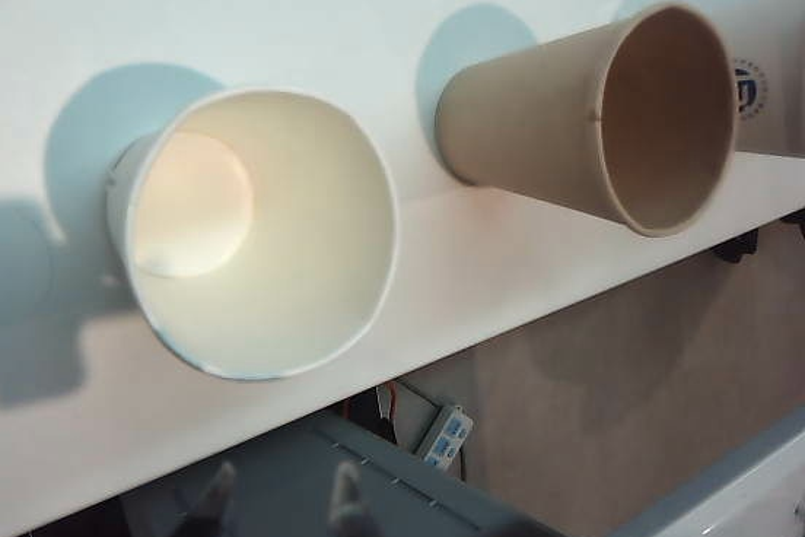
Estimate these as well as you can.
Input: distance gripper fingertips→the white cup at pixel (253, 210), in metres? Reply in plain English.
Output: 0.166 m away.
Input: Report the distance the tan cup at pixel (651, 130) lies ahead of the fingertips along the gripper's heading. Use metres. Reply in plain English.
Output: Close to 0.184 m.
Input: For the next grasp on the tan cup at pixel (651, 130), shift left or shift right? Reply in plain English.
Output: Right, I think.
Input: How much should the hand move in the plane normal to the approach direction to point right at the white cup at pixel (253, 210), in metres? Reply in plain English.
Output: You'd move 0.030 m to the left and 0.035 m down.
